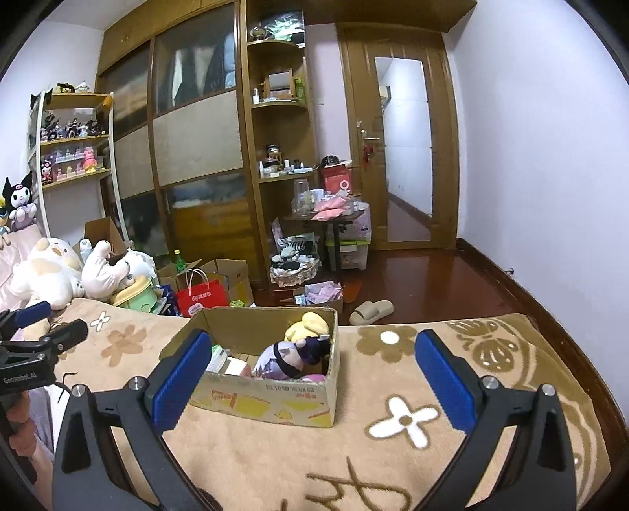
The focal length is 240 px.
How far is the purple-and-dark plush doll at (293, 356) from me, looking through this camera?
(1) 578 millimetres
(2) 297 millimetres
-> 2
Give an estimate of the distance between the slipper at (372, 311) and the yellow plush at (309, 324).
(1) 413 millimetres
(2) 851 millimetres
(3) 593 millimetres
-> 2
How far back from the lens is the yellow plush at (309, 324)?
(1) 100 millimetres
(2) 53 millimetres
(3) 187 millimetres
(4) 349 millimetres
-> 4
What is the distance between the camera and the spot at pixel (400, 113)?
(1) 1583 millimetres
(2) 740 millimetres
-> 1
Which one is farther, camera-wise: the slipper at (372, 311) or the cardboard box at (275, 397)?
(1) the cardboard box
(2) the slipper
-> 2
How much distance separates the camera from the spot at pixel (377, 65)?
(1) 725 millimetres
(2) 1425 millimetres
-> 2
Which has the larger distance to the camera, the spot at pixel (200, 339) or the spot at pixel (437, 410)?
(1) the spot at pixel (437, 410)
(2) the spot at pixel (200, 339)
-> 1
